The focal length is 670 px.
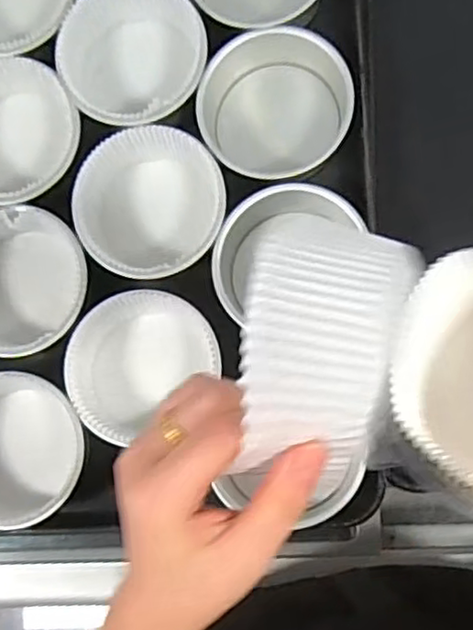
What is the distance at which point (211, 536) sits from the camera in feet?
0.818

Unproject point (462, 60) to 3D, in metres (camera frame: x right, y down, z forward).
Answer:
(0.214, -0.239, 0.664)

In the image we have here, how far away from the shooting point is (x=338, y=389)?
0.242 meters

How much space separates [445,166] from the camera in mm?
659

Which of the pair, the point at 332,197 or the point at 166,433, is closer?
the point at 166,433

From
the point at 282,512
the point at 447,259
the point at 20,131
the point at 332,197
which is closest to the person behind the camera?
the point at 282,512

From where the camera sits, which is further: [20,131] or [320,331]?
[20,131]

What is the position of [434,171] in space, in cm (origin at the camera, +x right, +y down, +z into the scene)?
(19.0, -13.6, 66.0)

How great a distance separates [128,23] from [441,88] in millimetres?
305

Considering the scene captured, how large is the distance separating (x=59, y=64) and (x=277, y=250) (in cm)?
45.7

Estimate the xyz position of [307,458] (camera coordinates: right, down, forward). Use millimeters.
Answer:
(26, 53, 243)

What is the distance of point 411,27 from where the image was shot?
662 millimetres

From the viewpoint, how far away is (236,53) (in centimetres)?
67.1

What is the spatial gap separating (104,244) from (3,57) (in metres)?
0.198

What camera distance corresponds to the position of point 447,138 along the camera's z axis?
659 mm

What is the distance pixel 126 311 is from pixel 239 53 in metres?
0.269

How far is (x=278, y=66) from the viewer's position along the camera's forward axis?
0.669 m

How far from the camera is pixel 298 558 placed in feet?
1.930

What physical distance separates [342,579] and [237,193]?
34.0 centimetres

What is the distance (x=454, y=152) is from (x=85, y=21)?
0.370 metres

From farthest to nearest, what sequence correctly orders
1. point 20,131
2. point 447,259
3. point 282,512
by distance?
point 20,131
point 447,259
point 282,512

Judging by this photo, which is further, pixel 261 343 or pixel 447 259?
pixel 447 259

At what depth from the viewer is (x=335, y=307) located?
0.257 m
